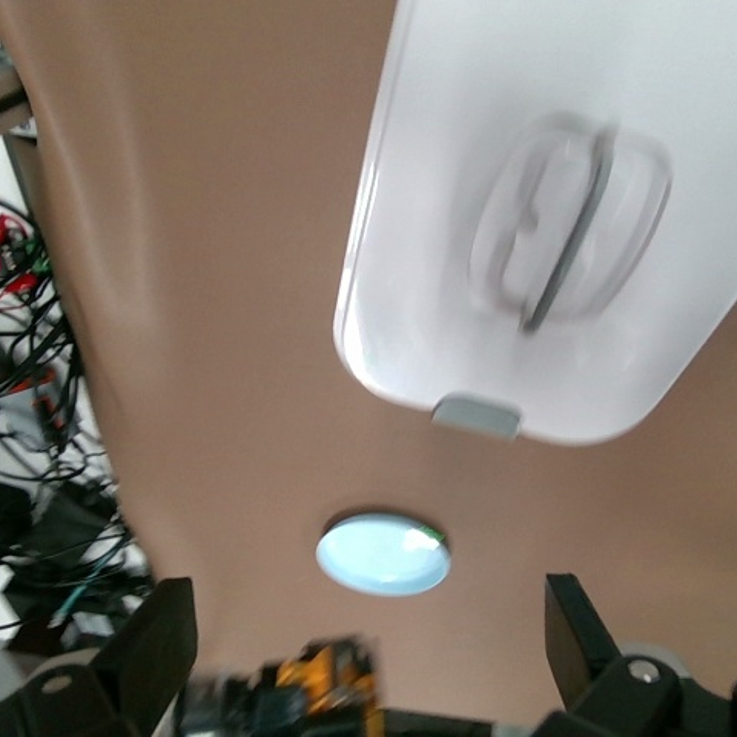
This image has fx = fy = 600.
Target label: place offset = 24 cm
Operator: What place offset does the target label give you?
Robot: The label gives a place offset of 24 cm.
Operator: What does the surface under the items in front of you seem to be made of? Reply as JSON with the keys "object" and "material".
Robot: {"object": "brown table covering", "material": "smooth, slightly shiny sheet, perhaps leather-like or vinyl"}
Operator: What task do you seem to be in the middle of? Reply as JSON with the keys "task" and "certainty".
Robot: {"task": "possibly reaching toward items on a table, with nothing clearly held yet", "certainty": "low"}
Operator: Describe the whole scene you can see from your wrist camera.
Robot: A brown, slightly shiny covering fills most of the view, with a white rounded container lid with a handle at the upper right and a small pale blue round object below it. A tangle of dark cables and other equipment is visible along the left edge. Black gripper parts show at the bottom corners, with a blurry orange and black object between them.
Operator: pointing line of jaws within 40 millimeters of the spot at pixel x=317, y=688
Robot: no
